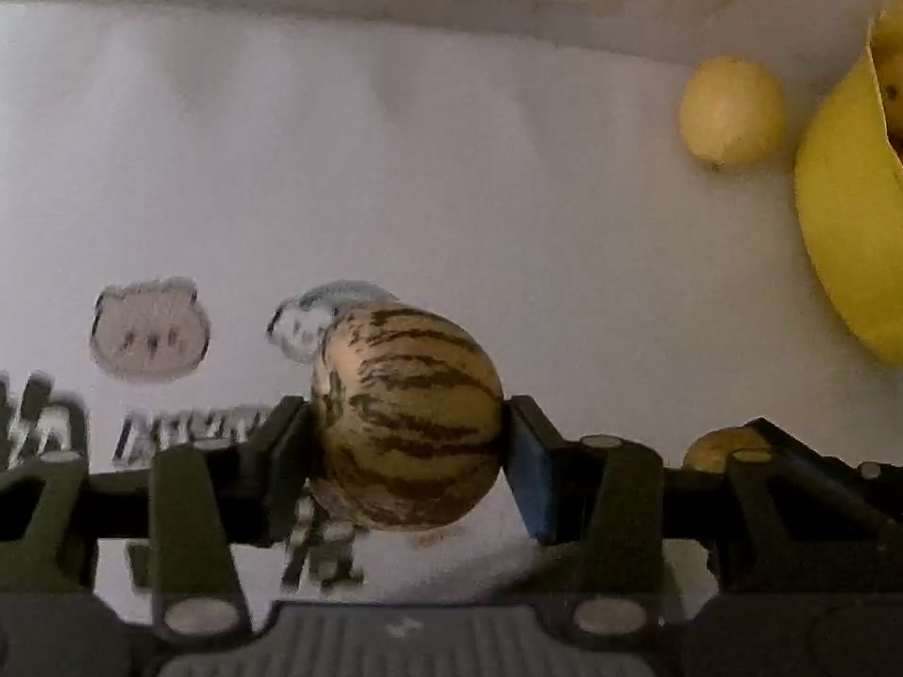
Q: After flipping this image so left swaps with right, is the yellow bowl @ (892, 283) on the right or left?
A: left
Q: Looking at a transparency of this image from the side where it reads correctly, is the yellow bowl @ (892, 283) to the right or left?
A: right
